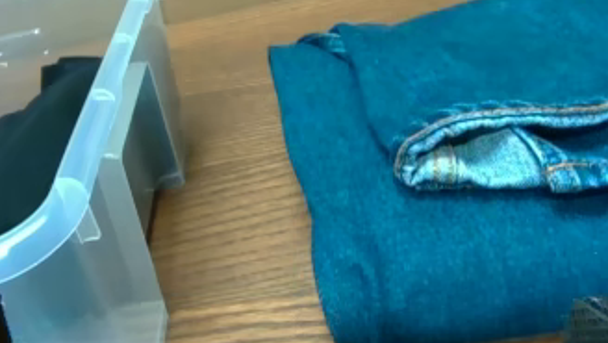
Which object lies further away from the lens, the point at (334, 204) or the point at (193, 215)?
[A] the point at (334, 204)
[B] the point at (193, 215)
B
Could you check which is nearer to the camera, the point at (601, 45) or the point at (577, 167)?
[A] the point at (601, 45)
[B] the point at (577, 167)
B
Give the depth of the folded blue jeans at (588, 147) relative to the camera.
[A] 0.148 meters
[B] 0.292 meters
B
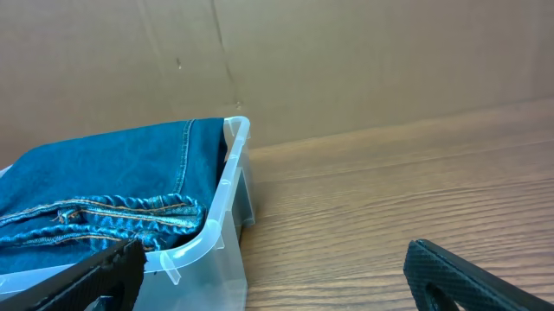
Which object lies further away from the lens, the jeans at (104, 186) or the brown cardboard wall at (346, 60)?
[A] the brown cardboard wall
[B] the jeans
A
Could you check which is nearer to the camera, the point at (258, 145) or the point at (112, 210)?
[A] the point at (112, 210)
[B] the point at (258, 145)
A
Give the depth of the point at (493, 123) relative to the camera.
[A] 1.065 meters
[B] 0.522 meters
B
